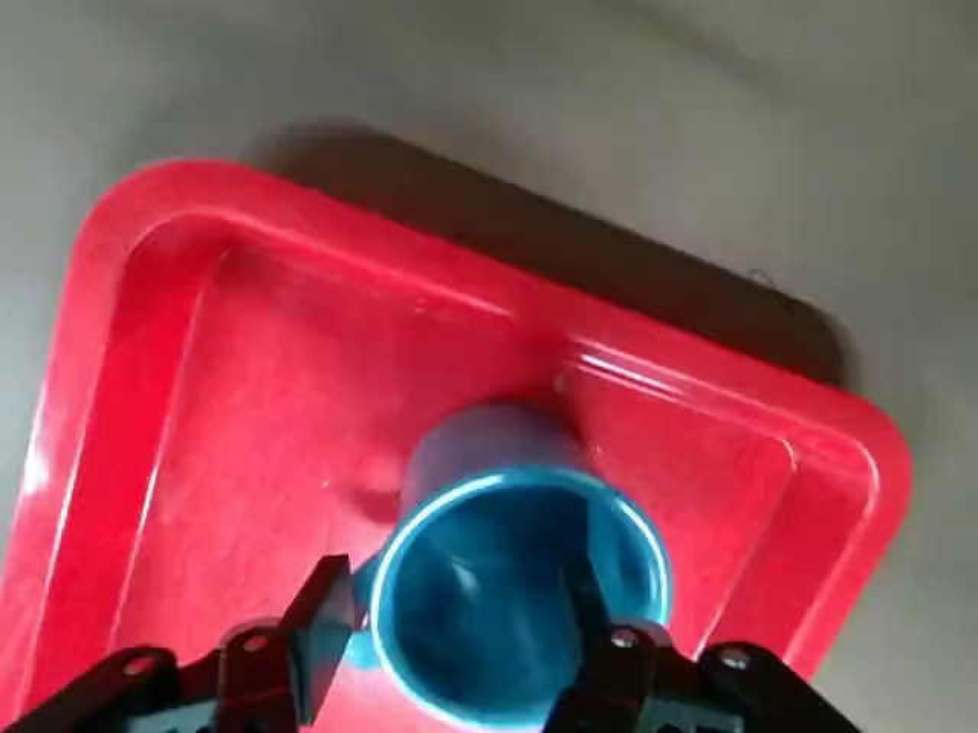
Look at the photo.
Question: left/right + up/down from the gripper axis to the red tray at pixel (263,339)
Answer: Left: 6.5 cm / up: 6.0 cm.

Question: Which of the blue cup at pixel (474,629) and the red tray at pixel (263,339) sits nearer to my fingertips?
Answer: The blue cup.

